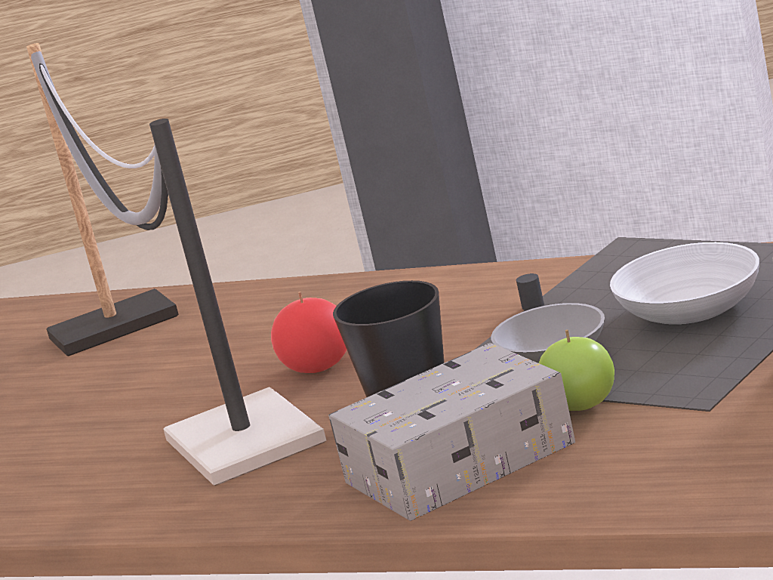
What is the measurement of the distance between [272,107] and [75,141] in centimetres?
332.5

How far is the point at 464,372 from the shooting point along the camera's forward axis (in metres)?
1.745

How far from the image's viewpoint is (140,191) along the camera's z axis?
5.409 m

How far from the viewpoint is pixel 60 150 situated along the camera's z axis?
6.980 ft

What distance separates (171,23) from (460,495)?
372.5 cm

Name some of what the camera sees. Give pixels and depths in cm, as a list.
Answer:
- cup (392,332): 178.8 cm
- cap (530,291): 199.0 cm

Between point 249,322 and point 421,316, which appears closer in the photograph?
point 421,316

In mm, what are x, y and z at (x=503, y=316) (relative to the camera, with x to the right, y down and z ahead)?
(107, 24, 2005)

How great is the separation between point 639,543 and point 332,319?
0.473 meters

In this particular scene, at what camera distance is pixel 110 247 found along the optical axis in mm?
5388

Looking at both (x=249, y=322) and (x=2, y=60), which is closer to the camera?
(x=249, y=322)

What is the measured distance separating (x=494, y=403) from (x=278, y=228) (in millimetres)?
3582

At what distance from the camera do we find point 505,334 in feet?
6.259

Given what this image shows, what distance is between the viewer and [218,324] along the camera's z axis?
1.823 m

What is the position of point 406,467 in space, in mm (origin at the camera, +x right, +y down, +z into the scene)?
(15, 133, 1652)

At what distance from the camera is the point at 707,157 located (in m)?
3.791

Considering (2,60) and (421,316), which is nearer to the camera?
(421,316)

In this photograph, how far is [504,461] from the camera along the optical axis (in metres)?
1.696
